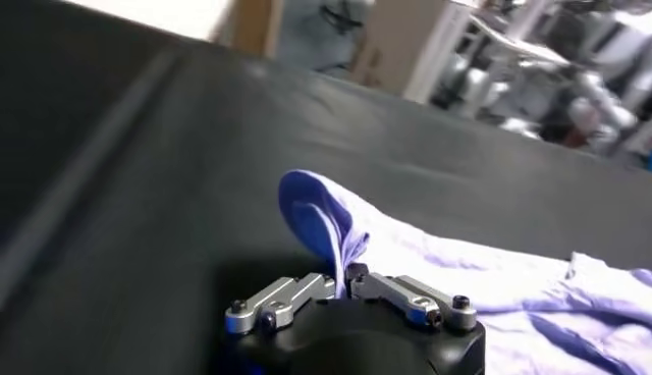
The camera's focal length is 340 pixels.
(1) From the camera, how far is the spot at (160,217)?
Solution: 29.7cm.
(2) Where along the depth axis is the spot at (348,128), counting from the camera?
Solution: 49.7cm.
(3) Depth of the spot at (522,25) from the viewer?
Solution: 131.5cm.
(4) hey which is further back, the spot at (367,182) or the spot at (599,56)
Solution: The spot at (599,56).
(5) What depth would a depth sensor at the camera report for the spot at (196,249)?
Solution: 28.7cm.
